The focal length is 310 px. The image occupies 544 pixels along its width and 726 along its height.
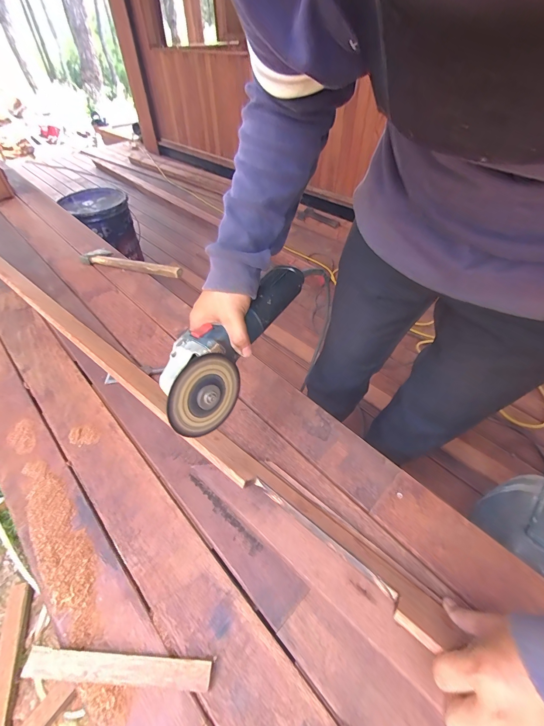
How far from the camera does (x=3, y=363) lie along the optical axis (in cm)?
67.5

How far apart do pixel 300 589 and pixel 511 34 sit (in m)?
0.504

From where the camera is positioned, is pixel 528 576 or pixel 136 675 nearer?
pixel 136 675

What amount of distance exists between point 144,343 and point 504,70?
0.676 m

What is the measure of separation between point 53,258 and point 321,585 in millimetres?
1108

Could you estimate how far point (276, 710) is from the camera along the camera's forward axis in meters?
0.321

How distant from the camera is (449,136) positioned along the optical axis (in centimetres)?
18.0

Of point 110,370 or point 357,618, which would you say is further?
point 110,370

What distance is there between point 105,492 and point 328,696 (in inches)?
14.74

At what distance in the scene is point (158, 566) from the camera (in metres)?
0.408

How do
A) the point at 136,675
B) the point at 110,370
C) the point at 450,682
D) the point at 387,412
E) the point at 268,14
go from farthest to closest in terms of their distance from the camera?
1. the point at 387,412
2. the point at 110,370
3. the point at 136,675
4. the point at 450,682
5. the point at 268,14

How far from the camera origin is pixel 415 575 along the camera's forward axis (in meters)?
0.393

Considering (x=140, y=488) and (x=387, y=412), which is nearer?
(x=140, y=488)

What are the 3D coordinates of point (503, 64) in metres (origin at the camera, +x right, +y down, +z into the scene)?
(0.111, -0.143, 0.150)

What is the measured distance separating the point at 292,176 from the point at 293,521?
44.1 centimetres

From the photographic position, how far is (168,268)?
85.4cm

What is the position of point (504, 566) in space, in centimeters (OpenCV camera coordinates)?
(29.5, 25.8, 39.6)

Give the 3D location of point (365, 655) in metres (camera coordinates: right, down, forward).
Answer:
(0.106, 0.330, 0.353)

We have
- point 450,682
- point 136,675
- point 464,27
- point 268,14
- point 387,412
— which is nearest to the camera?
point 464,27

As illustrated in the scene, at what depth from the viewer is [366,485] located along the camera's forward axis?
0.469 meters

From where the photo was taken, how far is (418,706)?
1.075ft

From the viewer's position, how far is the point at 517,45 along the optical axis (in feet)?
0.475

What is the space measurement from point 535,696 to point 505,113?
39.8 cm
